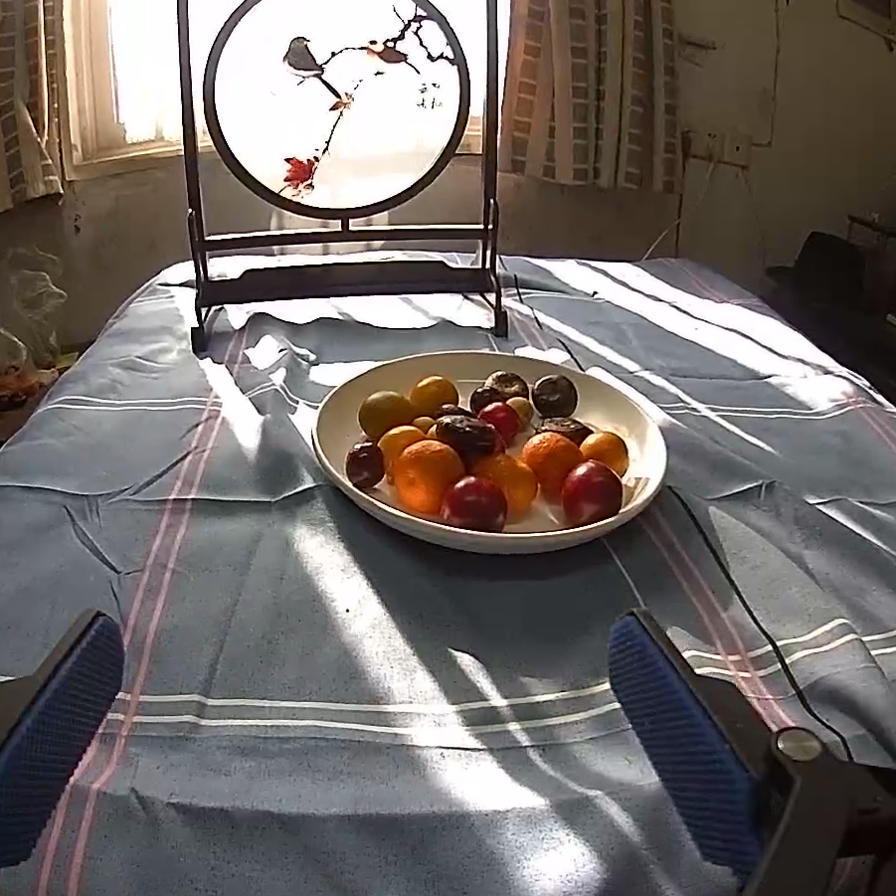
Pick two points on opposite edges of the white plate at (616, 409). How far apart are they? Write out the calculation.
Actual span ≈ 25.0 cm
Opposite edges: (315, 426), (662, 479)
Apparent span = √((662 - 315)² + (479 - 426)²) = 351 px
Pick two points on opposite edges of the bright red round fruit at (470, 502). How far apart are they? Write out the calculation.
Actual span ≈ 3.7 cm
Opposite edges: (444, 496), (506, 510)
Apparent span = √((506 - 444)² + (510 - 496)²) = 64 px
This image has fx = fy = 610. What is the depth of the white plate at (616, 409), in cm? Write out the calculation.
Distance from the camera = focal length × actual span / apparent span = 610 × 25.0 / 351 = 43.4 cm
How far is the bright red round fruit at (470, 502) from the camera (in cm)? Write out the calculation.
Distance from the camera = focal length × actual span / apparent span = 610 × 3.7 / 64 = 35.3 cm
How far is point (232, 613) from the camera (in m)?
0.330
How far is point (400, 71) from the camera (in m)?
0.595
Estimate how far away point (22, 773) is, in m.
0.067
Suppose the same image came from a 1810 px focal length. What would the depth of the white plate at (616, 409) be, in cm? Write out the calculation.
Distance from the camera = focal length × actual span / apparent span = 1810 × 25.0 / 351 = 128.9 cm
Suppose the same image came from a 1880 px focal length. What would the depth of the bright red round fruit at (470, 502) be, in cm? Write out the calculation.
Distance from the camera = focal length × actual span / apparent span = 1880 × 3.7 / 64 = 108.7 cm
